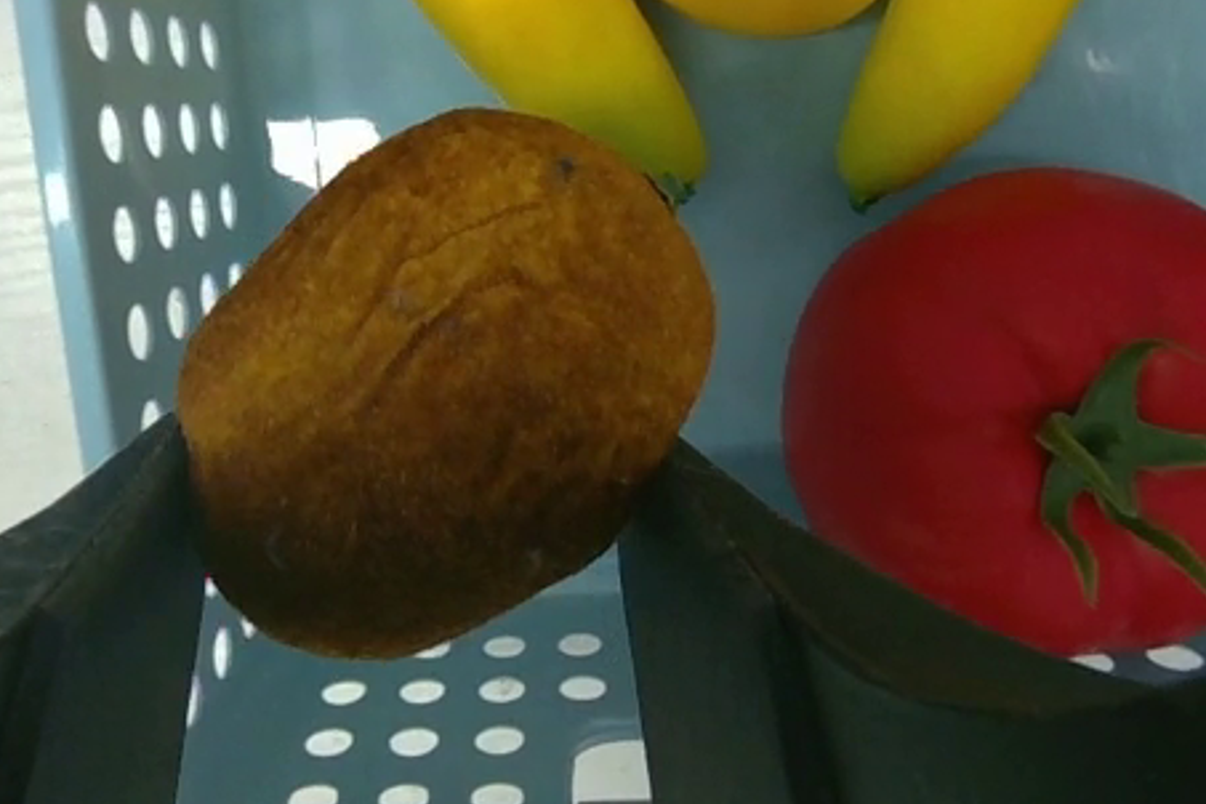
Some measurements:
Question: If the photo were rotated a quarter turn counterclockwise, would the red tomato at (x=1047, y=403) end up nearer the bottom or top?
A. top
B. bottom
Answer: A

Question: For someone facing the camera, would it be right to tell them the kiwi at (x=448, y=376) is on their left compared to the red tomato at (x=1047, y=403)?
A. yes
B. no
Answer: B

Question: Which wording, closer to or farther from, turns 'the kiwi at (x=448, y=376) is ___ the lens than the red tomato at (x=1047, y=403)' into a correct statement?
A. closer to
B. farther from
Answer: A

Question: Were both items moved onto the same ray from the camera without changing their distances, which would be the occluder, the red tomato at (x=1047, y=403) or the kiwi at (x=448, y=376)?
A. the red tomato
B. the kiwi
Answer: B

